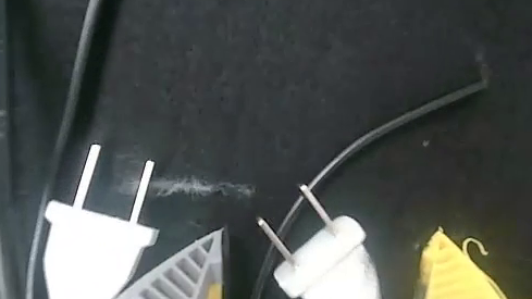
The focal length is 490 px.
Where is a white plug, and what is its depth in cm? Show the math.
Position in the image: (93, 251)
Edges: (51, 224), (126, 280)
Span in pixels = sqrt((126 - 51)**2 + (280 - 224)**2) = 94 px
Physical span ~ 2.1 cm
Depth = focal length * physical span / span in pixels = 490 * 2.1 / 94 = 10.9 cm
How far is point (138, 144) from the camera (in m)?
0.125
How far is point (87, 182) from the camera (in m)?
0.123
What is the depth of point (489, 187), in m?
0.135
